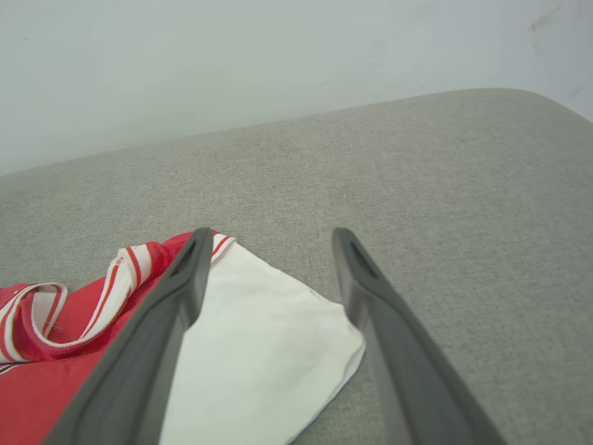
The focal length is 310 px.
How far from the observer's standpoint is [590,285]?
0.195m

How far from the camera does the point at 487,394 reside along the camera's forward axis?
15.9cm

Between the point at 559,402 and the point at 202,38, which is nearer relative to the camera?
the point at 559,402

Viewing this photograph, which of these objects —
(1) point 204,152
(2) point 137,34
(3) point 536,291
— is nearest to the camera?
(3) point 536,291

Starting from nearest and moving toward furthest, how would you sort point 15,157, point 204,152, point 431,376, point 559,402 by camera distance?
point 431,376, point 559,402, point 204,152, point 15,157

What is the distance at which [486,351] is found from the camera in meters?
0.173

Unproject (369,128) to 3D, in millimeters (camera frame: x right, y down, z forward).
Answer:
(82, -108, 355)

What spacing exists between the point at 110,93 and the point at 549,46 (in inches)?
30.59

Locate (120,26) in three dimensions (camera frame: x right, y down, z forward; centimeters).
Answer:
(-28.3, -31.8, 45.1)

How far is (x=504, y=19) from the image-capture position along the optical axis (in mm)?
496

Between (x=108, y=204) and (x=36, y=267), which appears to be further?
(x=108, y=204)

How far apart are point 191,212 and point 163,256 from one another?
70 millimetres

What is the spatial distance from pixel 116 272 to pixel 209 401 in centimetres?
11.4

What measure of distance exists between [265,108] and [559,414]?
1.791ft

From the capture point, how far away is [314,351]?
0.179m

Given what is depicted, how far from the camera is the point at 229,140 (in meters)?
0.390

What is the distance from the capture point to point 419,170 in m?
0.285

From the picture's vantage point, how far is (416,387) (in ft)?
0.208

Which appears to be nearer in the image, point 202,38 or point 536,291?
point 536,291

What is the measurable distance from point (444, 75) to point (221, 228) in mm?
508

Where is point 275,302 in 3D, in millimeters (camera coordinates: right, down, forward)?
(-14, 53, 200)

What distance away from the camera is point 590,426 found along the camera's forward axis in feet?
0.478
